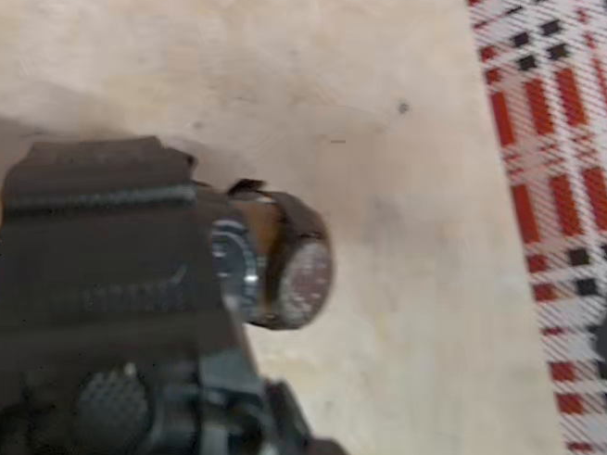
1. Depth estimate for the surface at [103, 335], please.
7.3 cm
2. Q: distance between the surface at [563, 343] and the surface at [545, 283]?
6.2 cm
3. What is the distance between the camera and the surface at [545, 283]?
85.0 cm
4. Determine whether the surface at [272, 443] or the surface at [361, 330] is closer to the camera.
the surface at [272, 443]
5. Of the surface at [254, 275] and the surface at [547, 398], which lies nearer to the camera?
the surface at [254, 275]
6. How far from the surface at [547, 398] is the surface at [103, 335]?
72.2 cm
